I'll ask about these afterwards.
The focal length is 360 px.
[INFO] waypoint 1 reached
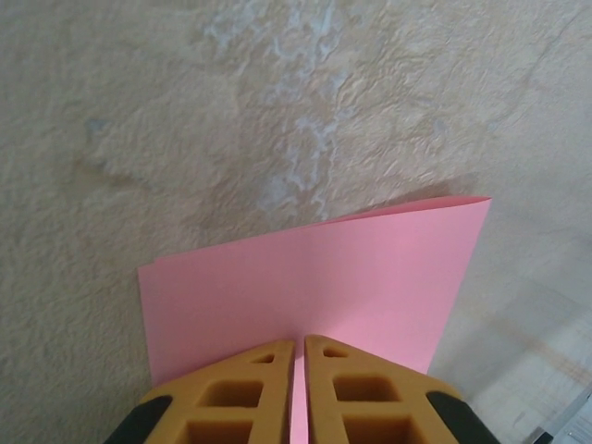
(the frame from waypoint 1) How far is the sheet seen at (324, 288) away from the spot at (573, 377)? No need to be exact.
roughly 0.49 meters
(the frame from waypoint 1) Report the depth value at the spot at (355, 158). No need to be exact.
About 0.08 meters.
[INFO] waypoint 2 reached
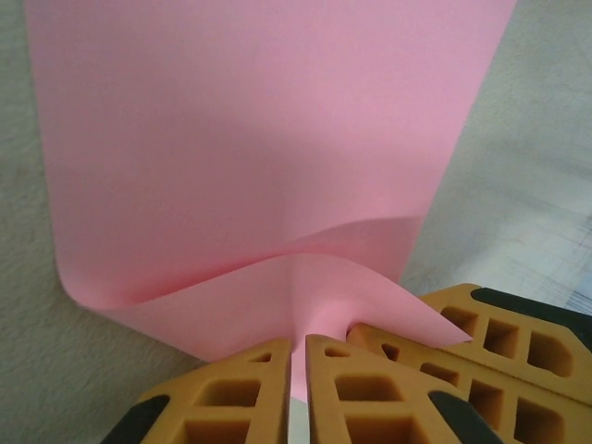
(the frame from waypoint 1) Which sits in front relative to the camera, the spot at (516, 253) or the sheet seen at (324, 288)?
The sheet seen at (324, 288) is closer to the camera.
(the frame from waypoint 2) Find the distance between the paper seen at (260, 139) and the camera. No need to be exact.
Maybe 0.07 meters.
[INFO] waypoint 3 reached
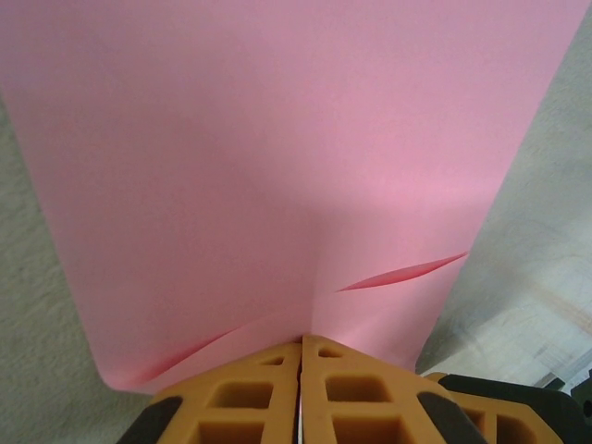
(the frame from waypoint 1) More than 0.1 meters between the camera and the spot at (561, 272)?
yes
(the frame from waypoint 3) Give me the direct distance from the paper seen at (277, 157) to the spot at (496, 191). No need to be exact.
My estimate is 0.08 meters.
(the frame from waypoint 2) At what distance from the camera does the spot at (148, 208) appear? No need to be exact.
It's roughly 0.06 meters from the lens.
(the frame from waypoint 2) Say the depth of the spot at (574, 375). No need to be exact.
Approximately 0.09 meters.
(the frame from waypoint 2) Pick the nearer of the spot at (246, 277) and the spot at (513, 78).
the spot at (246, 277)
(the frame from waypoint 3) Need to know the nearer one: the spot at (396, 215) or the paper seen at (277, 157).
The paper seen at (277, 157), it seems.
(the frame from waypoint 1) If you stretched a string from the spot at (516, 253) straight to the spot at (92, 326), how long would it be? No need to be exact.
About 0.16 meters apart.
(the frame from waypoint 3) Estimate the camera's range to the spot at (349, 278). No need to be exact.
The spot at (349, 278) sits about 0.09 meters away.
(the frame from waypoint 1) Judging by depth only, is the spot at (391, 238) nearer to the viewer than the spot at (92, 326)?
no
